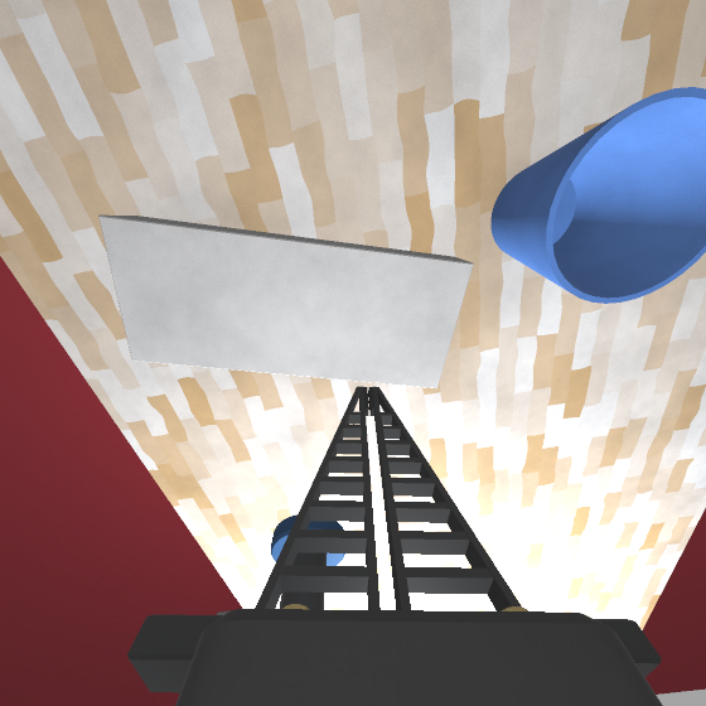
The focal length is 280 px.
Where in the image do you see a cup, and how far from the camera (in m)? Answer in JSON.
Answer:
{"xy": [614, 202], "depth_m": 0.176}

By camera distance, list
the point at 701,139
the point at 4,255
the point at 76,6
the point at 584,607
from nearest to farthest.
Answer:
1. the point at 701,139
2. the point at 76,6
3. the point at 4,255
4. the point at 584,607

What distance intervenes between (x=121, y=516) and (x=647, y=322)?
2.041 metres

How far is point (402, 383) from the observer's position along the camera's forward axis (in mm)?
220

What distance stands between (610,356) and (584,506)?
209 millimetres

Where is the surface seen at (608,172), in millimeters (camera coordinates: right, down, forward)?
(153, -109, 171)

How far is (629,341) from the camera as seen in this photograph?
0.251 meters

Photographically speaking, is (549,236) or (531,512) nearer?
(549,236)

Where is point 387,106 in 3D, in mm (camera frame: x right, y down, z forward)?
(22, -154, 177)

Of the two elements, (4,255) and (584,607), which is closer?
(4,255)

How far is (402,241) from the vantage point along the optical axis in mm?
211

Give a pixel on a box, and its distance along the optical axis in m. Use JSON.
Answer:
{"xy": [283, 301], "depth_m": 0.190}

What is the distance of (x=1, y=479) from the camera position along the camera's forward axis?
1.308 meters

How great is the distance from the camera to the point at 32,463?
4.170 feet

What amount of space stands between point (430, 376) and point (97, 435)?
1.561 m

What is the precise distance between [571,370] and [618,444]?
123mm

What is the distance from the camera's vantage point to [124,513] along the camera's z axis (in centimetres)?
142.8

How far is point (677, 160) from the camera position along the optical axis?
141mm

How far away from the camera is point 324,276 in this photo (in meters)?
0.184
